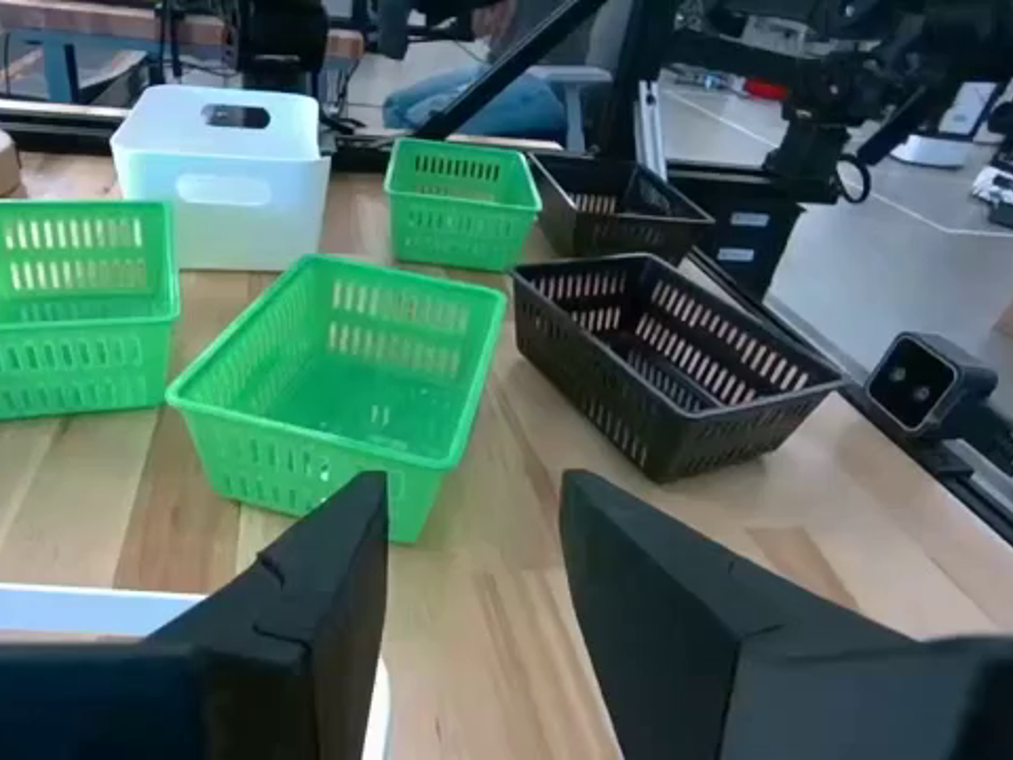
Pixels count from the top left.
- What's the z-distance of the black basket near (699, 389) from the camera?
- about 41.1 cm
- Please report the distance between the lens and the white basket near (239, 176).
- about 43.6 cm
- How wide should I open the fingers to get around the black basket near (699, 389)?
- about 16.6 cm
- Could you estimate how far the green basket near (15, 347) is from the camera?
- about 29.1 cm
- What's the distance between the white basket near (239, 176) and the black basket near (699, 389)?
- about 31.6 cm
